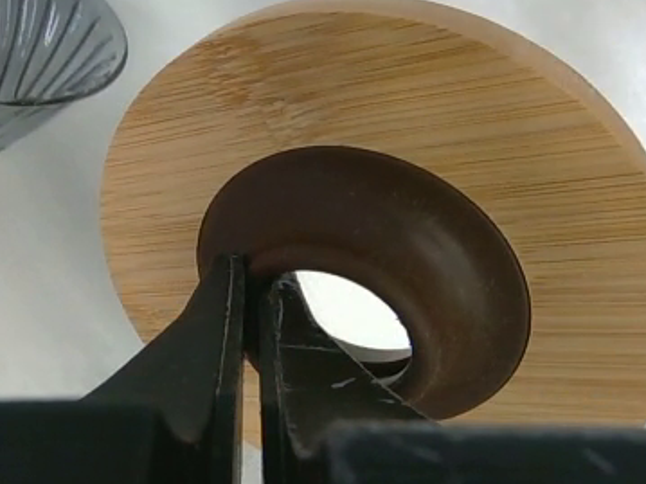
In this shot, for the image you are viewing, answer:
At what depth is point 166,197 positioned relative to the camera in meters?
0.14

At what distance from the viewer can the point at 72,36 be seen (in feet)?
0.87

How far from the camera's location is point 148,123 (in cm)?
13.8

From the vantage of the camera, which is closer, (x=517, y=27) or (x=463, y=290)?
(x=463, y=290)

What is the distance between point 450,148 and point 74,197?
0.21 metres

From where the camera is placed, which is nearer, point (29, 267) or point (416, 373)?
point (416, 373)

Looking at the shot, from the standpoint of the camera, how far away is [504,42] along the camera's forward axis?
11.8 centimetres

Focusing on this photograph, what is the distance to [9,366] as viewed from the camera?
30.2 cm

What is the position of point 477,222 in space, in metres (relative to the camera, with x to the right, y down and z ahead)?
(0.027, -0.004, 0.127)

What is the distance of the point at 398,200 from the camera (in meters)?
0.13

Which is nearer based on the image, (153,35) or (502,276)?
(502,276)

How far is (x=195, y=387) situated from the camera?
0.08 meters

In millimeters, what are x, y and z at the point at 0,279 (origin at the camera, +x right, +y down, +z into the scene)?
(-139, 17, 293)

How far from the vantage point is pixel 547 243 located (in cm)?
12.9

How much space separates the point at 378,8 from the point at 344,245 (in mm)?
42

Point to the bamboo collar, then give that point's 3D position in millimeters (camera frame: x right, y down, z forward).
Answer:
(526,171), at (34, -12, 123)

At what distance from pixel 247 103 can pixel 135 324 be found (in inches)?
2.63
